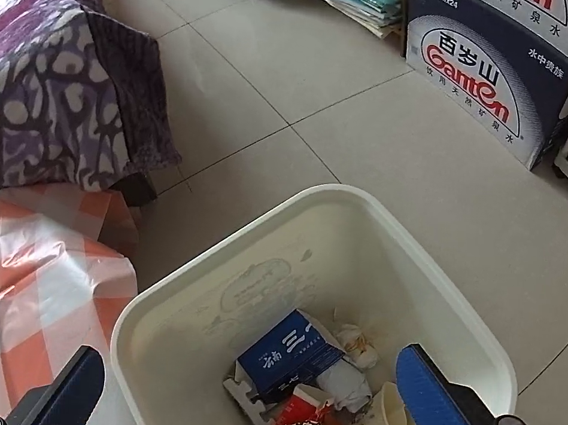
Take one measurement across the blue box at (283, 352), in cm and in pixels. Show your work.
True span ≈ 7.5 cm
Edges: (268, 332), (306, 382)
Span in the image = √((306 − 268)² + (382 − 332)²) = 63 px
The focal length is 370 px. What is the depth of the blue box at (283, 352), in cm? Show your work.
Depth = focal length × true span ÷ span in the image = 370 × 7.5 ÷ 63 = 44.0 cm
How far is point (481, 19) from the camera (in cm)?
42.4
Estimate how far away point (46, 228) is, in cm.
35.0
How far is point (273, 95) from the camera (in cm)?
71.5
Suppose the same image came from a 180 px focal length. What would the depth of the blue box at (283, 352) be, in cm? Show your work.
Depth = focal length × true span ÷ span in the image = 180 × 7.5 ÷ 63 = 21.4 cm
